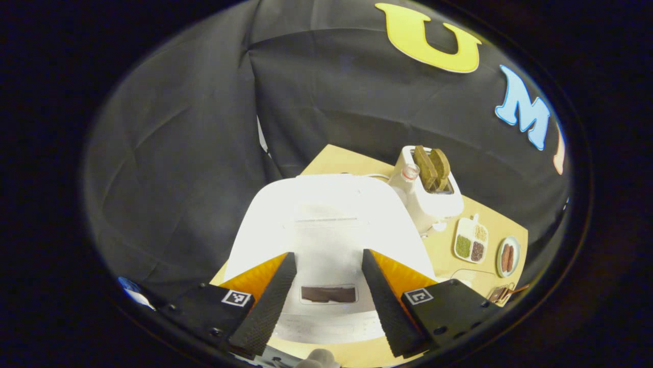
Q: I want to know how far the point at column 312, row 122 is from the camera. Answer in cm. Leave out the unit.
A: 46.0
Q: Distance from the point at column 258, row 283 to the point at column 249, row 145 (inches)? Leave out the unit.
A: 25.4
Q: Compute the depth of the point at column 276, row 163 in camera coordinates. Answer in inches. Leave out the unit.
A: 26.1
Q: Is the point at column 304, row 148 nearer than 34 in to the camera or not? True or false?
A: True
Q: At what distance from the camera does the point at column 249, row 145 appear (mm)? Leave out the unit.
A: 604
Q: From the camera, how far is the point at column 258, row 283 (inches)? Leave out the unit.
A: 3.4
